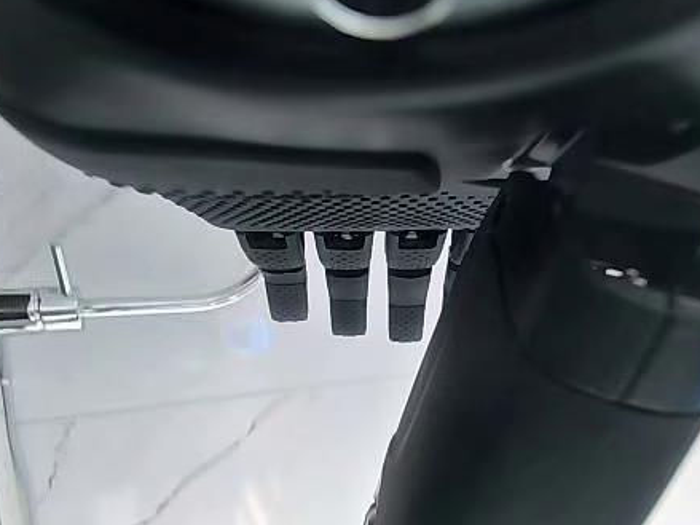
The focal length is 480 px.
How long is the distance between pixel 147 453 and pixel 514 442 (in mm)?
640

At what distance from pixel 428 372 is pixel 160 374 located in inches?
23.58

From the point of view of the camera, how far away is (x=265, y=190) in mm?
83

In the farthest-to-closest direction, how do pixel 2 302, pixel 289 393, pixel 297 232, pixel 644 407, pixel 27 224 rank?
pixel 289 393 → pixel 27 224 → pixel 2 302 → pixel 297 232 → pixel 644 407

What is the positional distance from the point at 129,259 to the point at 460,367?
589 mm

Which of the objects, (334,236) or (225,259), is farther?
(225,259)

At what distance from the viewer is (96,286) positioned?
57.5 centimetres

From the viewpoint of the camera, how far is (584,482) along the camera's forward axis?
0.06 meters

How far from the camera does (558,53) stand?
0.172 feet

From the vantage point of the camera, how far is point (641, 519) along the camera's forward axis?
63 mm

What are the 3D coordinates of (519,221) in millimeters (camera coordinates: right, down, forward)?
(22, -5, 62)

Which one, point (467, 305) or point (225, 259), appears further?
point (225, 259)

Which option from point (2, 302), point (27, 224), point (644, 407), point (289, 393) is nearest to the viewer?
point (644, 407)

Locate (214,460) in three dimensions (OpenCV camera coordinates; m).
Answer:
(-0.182, 0.265, 0.634)

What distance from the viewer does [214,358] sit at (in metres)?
0.63

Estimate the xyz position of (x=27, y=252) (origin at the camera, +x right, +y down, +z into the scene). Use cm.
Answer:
(-34.5, -0.8, 54.8)

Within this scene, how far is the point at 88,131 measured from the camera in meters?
0.07

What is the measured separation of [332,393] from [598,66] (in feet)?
2.25

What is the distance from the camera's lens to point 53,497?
558mm

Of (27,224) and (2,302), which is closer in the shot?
(2,302)

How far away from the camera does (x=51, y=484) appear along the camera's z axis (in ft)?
1.83

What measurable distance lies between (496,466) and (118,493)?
2.154ft
